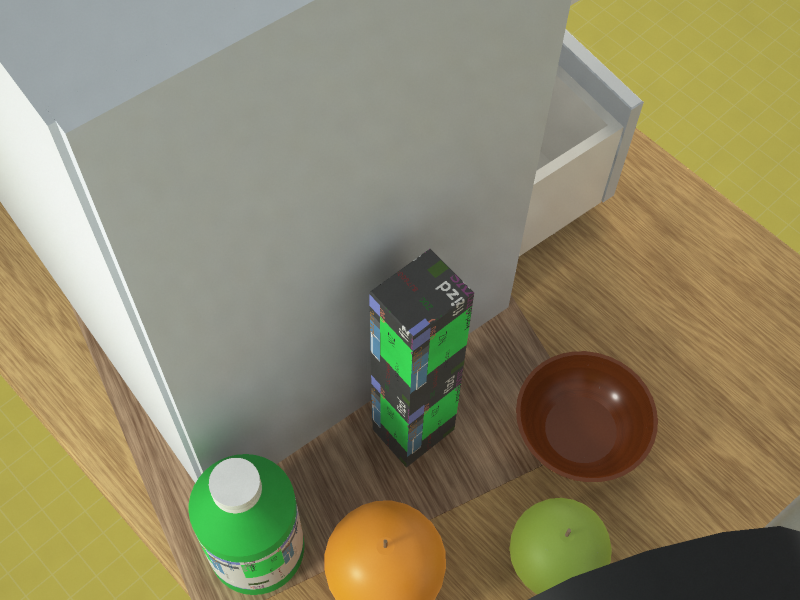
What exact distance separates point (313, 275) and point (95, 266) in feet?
0.41

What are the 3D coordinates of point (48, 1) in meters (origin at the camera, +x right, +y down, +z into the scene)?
(-0.140, -0.119, 0.447)

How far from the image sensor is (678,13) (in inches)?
84.49

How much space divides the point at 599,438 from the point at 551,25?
1.121ft

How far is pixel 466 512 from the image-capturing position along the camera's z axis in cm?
79.2

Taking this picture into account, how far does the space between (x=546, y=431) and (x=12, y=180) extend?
0.41 m

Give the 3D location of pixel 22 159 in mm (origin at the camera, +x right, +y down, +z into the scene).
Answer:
(-191, -71, 567)

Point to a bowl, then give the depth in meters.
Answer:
[587, 416], 0.823 meters

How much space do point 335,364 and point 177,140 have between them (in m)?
0.30

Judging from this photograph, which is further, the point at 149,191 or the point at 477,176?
the point at 477,176

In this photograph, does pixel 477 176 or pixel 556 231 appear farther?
pixel 556 231

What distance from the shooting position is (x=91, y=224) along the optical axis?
18.82 inches

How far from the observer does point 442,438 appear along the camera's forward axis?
815 mm

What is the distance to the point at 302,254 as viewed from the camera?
59.9cm

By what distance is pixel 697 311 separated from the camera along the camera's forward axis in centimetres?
87.3

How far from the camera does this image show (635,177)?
3.061ft

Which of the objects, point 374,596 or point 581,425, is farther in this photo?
point 581,425

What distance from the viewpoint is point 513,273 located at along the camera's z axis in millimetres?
823
